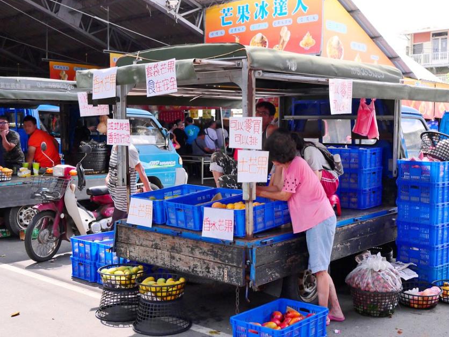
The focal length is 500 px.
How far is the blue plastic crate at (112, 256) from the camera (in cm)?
587.1
